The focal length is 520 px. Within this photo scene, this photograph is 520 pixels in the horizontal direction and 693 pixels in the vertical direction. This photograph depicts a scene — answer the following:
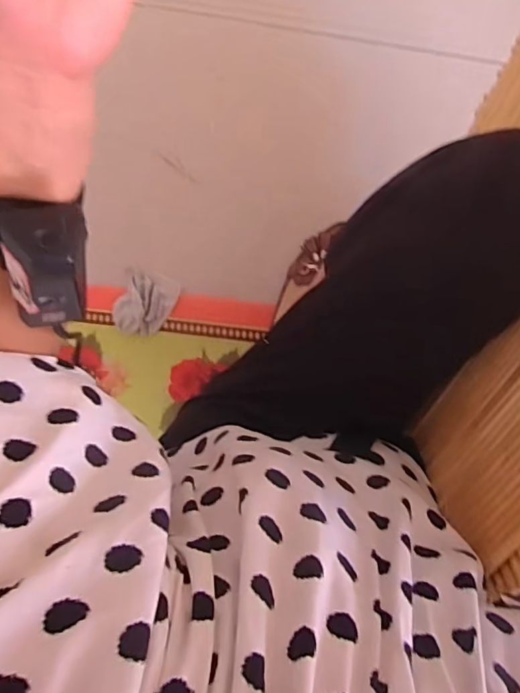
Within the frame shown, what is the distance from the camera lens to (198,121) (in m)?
0.787

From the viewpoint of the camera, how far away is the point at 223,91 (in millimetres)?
772

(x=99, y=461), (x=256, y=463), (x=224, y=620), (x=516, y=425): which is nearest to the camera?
(x=224, y=620)

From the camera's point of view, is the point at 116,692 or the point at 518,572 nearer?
the point at 116,692

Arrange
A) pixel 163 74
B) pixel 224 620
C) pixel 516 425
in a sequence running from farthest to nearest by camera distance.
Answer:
1. pixel 163 74
2. pixel 516 425
3. pixel 224 620

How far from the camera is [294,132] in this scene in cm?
80.6

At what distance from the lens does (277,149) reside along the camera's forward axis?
82.1 cm

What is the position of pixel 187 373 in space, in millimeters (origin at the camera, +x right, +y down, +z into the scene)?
(-116, 43, 829)

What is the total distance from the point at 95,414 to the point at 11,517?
94 millimetres

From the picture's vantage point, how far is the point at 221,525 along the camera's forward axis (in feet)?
0.981

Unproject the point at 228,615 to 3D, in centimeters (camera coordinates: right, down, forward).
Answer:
(-1.4, 11.8, 22.7)

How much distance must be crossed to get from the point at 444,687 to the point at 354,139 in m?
0.734

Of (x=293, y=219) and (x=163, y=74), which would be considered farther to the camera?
(x=293, y=219)

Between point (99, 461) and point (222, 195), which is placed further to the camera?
point (222, 195)

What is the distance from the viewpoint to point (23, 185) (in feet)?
0.760

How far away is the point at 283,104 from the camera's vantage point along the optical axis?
785mm

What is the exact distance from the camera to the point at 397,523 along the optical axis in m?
0.333

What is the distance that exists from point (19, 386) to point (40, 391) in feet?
0.038

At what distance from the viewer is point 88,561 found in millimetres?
219

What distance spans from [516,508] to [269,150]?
2.120 ft

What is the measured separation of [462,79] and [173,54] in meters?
0.395

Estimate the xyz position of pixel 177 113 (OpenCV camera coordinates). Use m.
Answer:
(-0.123, -0.347, 0.774)

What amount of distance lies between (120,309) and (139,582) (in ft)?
2.079
